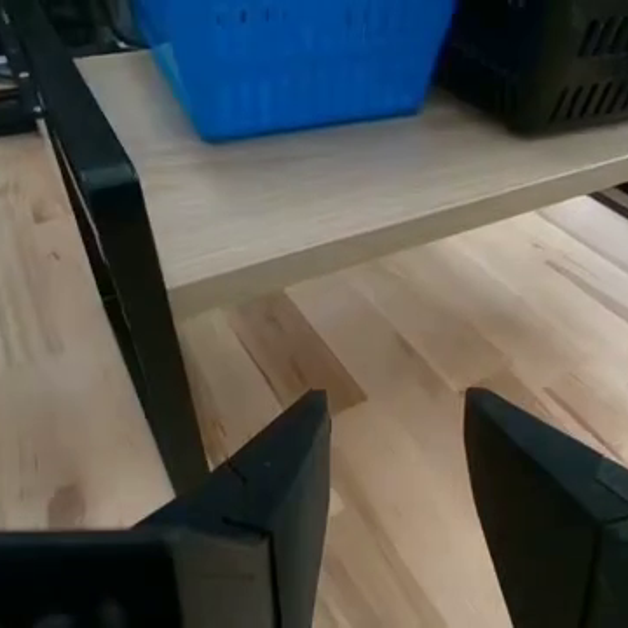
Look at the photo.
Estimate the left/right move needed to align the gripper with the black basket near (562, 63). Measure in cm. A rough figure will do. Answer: 6 cm to the right
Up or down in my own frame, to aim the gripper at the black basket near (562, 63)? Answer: up
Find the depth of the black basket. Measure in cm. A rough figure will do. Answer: 19 cm
